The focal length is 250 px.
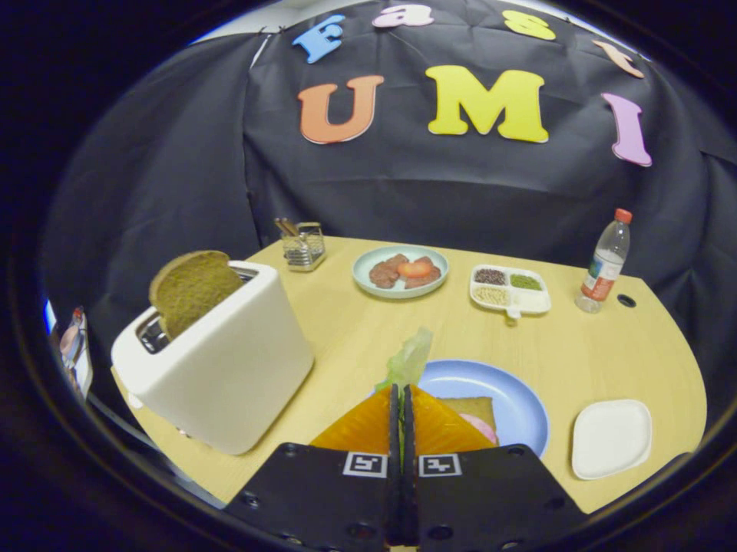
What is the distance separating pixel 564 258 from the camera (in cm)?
60.2

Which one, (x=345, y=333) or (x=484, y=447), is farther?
(x=345, y=333)

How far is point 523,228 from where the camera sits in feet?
2.038

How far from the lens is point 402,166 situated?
2.204 ft

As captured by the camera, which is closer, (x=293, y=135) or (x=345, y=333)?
(x=345, y=333)

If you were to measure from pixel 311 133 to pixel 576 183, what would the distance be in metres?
0.870

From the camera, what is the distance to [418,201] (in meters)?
0.707

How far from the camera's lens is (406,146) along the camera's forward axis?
2.091 feet

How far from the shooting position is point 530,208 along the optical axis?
1.908 ft

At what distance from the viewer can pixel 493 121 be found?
0.504 m

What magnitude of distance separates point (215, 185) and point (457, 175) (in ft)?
2.770

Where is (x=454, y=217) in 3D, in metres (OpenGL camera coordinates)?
(0.251, 0.205, -0.691)

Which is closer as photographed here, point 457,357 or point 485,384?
point 485,384

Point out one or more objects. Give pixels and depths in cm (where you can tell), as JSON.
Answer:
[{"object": "leafy greens", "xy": [408, 357]}, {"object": "plastic bottle", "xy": [605, 264], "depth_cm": 28.4}, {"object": "small white square tray", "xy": [611, 437]}, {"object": "wooden table", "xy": [590, 353], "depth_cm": 25.4}, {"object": "wire holder", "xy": [302, 245]}, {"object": "white toaster", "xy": [221, 368], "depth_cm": 17.0}]

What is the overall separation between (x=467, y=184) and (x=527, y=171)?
0.190 m

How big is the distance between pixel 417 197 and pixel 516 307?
0.486 m

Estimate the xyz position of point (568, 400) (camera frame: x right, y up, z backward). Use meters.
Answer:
(0.245, -0.187, -0.195)

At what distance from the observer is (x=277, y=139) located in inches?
28.82
